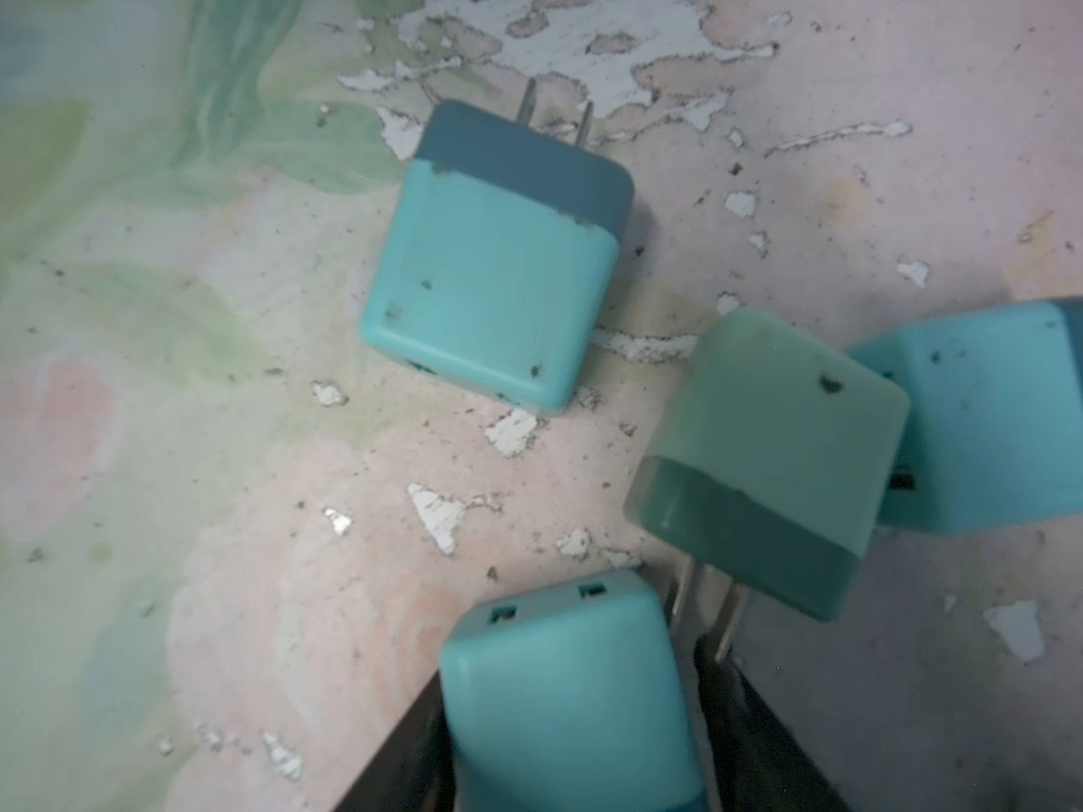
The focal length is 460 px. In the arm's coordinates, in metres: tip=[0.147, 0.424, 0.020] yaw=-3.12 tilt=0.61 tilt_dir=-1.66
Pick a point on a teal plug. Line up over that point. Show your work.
Teal plug: pixel (572, 725)
Spot straight below the gripper: (577, 681)
Error right in the image ~ -0.002 m
Error up in the image ~ 0.000 m
Image right, in the arm's axes = (cos(yaw), sin(yaw)) = (cos(-3.12), sin(-3.12)) = (-1.000, -0.022)
Image up, in the arm's axes = (-sin(yaw), cos(yaw)) = (0.022, -1.000)
Move = error right * image right + error up * image up = -0.002 * (-1.000, -0.022) + 0.000 * (0.022, -1.000) = (0.002, 0.000) m
Goal = tip + move = (0.147, 0.424) + (0.002, 0.000) = (0.149, 0.424) m
Distance to move = sqrt(0.002**2 + 0.000**2) = 0.002 m
Lined up to begin with (within 0.02 m)? 0.002 < 0.02, so yes
